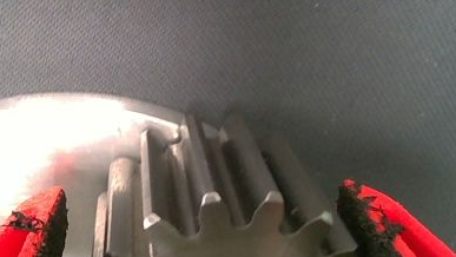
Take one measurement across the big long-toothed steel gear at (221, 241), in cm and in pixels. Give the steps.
Real size ~ 4.5 cm
Opposite edges: (94, 241), (352, 241)
Size in pixels = 352 - 94 = 258 px
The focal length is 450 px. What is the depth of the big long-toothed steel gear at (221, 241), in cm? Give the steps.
Depth = focal length * real size / size in pixels = 450 * 4.5 / 258 = 7.8 cm
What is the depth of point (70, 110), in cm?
10.2
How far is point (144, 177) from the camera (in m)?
0.08
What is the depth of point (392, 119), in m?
0.11
